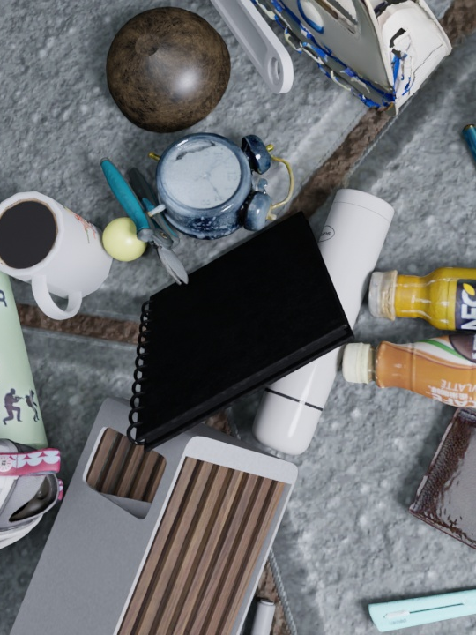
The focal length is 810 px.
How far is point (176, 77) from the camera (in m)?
0.730
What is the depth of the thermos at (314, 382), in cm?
67.9
